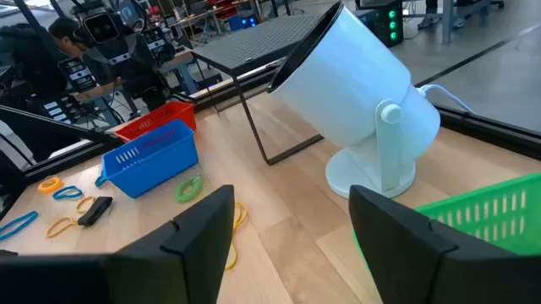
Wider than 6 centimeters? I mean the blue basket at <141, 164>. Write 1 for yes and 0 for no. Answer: 1
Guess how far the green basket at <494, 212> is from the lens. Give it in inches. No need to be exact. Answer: It's roughly 8 inches from the lens.
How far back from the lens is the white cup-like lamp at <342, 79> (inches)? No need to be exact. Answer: Depth: 9 inches.
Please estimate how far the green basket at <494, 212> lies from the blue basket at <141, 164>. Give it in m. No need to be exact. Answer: Somewhere around 0.43 meters.
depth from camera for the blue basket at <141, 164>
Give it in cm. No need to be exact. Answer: The depth is 43 centimeters.
